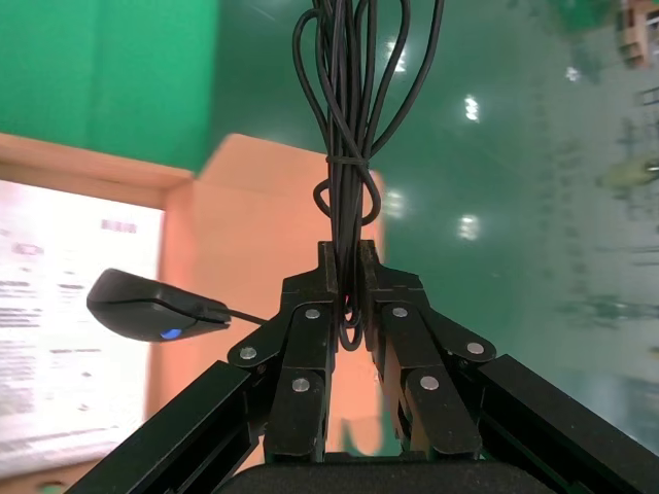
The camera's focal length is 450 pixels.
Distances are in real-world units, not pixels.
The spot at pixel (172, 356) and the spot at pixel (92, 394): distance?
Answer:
roughly 68 mm
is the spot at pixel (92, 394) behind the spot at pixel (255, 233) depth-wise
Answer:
No
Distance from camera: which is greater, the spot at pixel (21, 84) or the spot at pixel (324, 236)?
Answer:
The farther one is the spot at pixel (324, 236).
